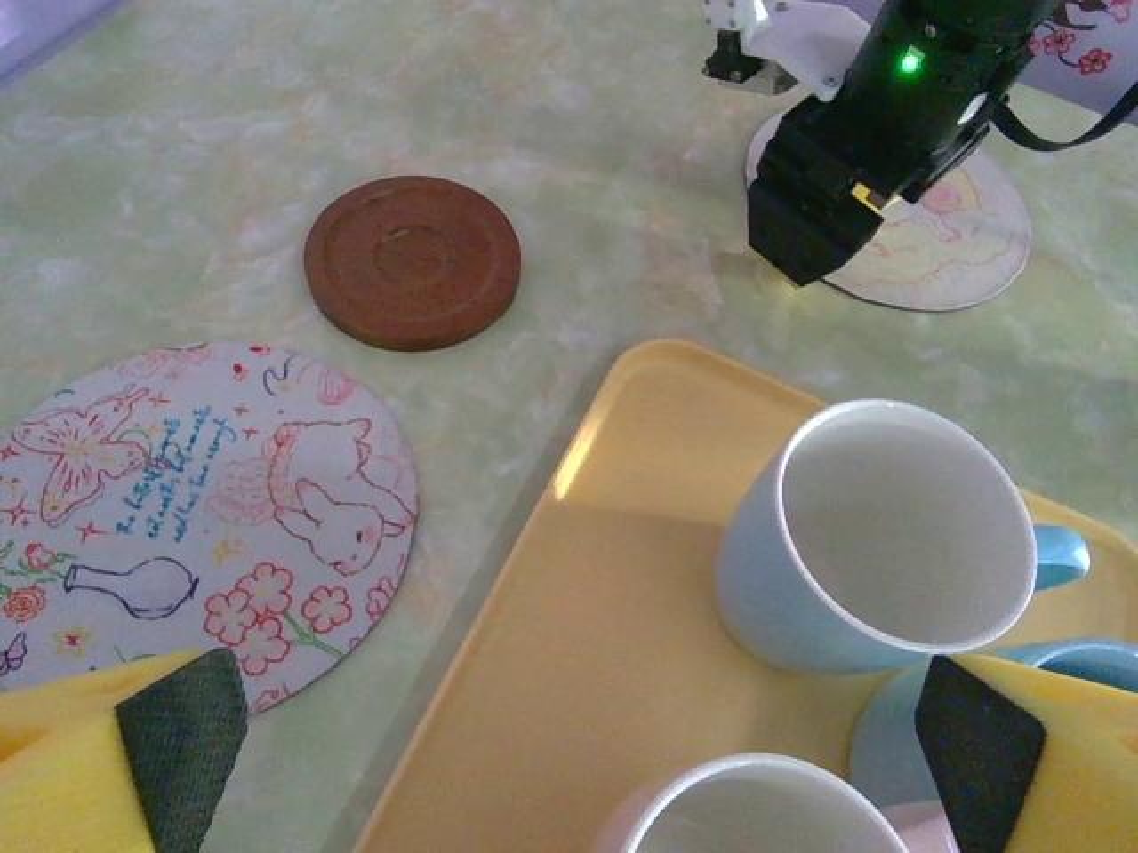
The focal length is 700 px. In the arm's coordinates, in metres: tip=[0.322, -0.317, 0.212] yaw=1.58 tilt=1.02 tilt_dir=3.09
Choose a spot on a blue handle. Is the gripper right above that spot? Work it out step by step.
Blue handle: pixel (1064, 555)
Where the gripper would land: (531, 751)
Error right in the picture ≈ 0.171 m
Error up in the picture ≈ 0.055 m
Picture right, in the arm's axes = (cos(yaw), sin(yaw)) = (cos(1.58), sin(1.58)) = (-0.009, 1.000)
Picture up, in the arm's axes = (-sin(yaw), cos(yaw)) = (-1.000, -0.009)
Move = error right × picture right + error up × picture up = 0.171 × (-0.009, 1.000) + 0.055 × (-1.000, -0.009) = (-0.057, 0.171) m
Goal = tip + move = (0.322, -0.317) + (-0.057, 0.171) = (0.265, -0.146) m
Length of the move = √((-0.057)² + 0.171²) = 0.180 m
Lined up (within 0.02 m)? 0.180 ≥ 0.02, so no
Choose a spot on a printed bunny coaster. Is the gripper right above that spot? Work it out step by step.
Printed bunny coaster: pixel (207, 496)
Where the gripper would land: (531, 751)
Error right in the picture ≈ -0.143 m
Error up in the picture ≈ 0.096 m
Picture right, in the arm's axes = (cos(yaw), sin(yaw)) = (cos(1.58), sin(1.58)) = (-0.009, 1.000)
Picture up, in the arm's axes = (-sin(yaw), cos(yaw)) = (-1.000, -0.009)
Move = error right × picture right + error up × picture up = -0.143 × (-0.009, 1.000) + 0.096 × (-1.000, -0.009) = (-0.095, -0.144) m
Goal = tip + move = (0.322, -0.317) + (-0.095, -0.144) = (0.227, -0.461) m
Length of the move = √((-0.095)² + (-0.144)²) = 0.173 m
Lined up (within 0.02 m)? 0.173 ≥ 0.02, so no
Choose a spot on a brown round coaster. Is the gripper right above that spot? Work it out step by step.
Brown round coaster: pixel (413, 258)
Where the gripper would land: (531, 751)
Error right in the picture ≈ -0.070 m
Error up in the picture ≈ 0.231 m
Picture right, in the arm's axes = (cos(yaw), sin(yaw)) = (cos(1.58), sin(1.58)) = (-0.009, 1.000)
Picture up, in the arm's axes = (-sin(yaw), cos(yaw)) = (-1.000, -0.009)
Move = error right × picture right + error up × picture up = -0.070 × (-0.009, 1.000) + 0.231 × (-1.000, -0.009) = (-0.230, -0.072) m
Goal = tip + move = (0.322, -0.317) + (-0.230, -0.072) = (0.092, -0.389) m
Length of the move = √((-0.230)² + (-0.072)²) = 0.241 m
Lined up (within 0.02 m)? 0.241 ≥ 0.02, so no
